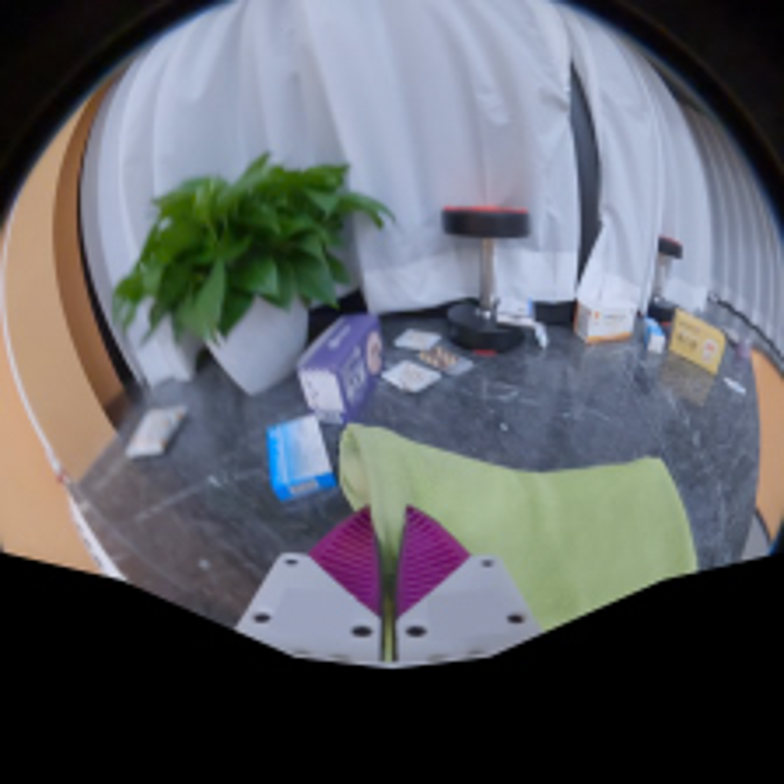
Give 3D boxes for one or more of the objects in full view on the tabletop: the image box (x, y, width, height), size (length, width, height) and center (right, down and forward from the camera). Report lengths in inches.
blue and white box: [266, 416, 70, 84]; [4.3, 3.0, 1.0]; [-4.6, 3.3, 14.3] in

